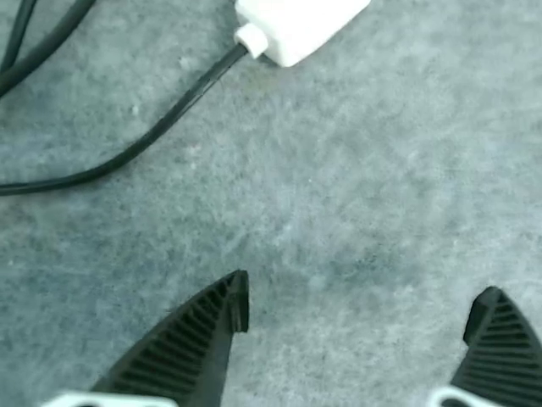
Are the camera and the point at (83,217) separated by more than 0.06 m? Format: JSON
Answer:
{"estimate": true}
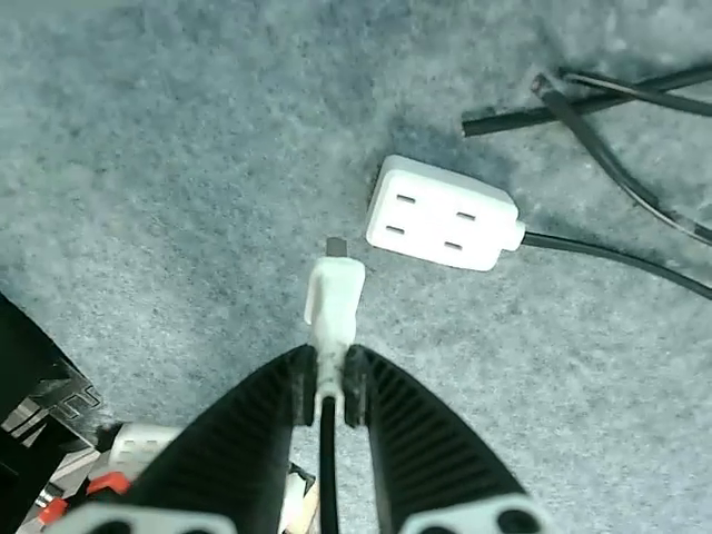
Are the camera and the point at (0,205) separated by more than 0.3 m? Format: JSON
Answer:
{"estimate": false}
